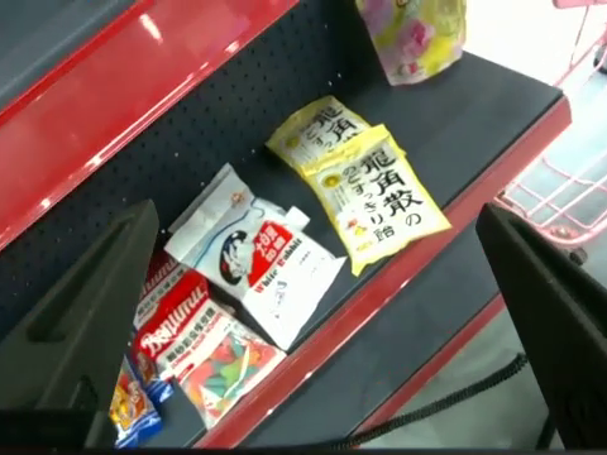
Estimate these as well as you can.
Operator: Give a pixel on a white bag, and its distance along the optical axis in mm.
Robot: [258, 259], 541mm
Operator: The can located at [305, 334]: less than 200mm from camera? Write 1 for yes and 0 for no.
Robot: Not in the image
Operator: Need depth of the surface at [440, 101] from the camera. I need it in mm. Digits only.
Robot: 634
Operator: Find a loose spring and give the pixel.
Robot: Not in frame
